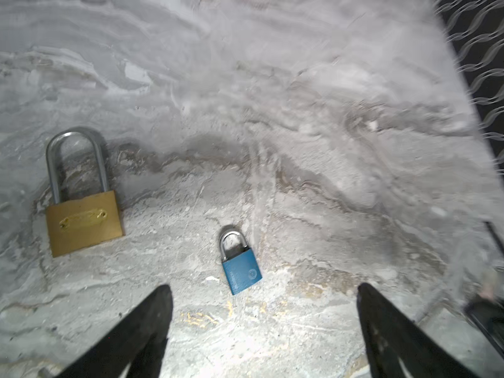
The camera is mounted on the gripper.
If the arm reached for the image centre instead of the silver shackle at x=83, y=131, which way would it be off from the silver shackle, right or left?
right
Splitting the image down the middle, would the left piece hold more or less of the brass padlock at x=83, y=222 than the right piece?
more
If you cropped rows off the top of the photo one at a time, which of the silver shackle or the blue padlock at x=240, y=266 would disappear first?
the silver shackle
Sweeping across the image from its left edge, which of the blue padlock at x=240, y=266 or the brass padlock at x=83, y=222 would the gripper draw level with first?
the brass padlock
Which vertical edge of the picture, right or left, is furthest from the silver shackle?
right
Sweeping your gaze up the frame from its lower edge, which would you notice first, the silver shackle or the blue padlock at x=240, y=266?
the blue padlock
